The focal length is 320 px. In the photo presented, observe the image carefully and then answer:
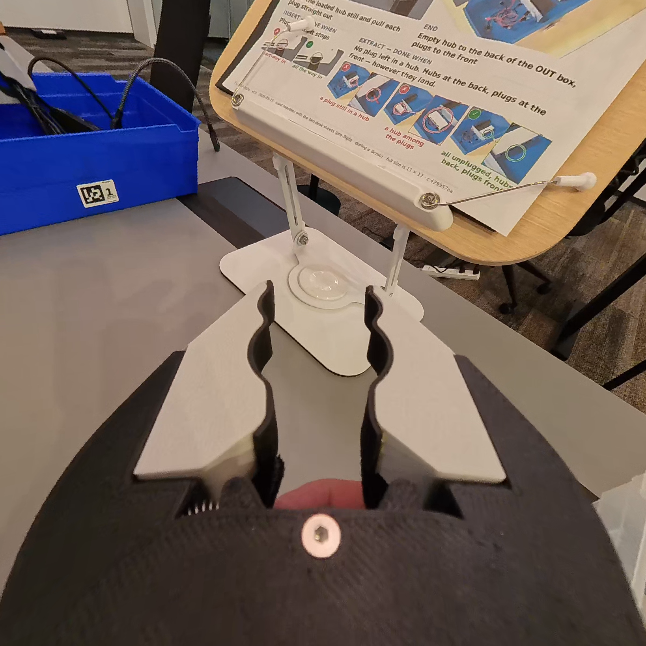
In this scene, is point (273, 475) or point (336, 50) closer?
point (273, 475)

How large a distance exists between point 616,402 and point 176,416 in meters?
0.463

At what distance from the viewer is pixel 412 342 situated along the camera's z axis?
98 millimetres

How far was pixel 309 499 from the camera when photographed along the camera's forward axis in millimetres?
234

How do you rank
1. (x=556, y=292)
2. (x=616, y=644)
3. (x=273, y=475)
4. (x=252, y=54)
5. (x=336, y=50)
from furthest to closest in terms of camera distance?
1. (x=556, y=292)
2. (x=252, y=54)
3. (x=336, y=50)
4. (x=273, y=475)
5. (x=616, y=644)

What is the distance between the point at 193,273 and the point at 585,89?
372 millimetres

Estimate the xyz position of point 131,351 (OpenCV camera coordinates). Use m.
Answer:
(-0.179, 0.027, 0.292)

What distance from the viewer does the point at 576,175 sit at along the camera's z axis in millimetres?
187

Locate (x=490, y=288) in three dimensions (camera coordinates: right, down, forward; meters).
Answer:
(0.951, -0.197, 1.828)

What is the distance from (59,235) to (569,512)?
19.65 inches

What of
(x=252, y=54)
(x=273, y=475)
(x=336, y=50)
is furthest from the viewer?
(x=252, y=54)

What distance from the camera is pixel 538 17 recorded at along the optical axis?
20.7 cm

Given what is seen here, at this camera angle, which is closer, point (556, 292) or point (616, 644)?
point (616, 644)

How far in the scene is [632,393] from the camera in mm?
1498

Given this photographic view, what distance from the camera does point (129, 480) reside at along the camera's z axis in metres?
0.061

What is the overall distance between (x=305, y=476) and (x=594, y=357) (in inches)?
75.97

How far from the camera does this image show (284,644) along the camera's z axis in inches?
1.57

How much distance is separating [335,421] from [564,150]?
25.3cm

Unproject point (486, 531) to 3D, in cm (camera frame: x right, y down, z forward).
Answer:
(2.8, 3.6, 5.5)

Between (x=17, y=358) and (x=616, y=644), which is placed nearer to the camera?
(x=616, y=644)

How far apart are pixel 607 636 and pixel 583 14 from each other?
308 millimetres

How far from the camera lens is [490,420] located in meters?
0.074

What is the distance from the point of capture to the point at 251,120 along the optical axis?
0.877 feet
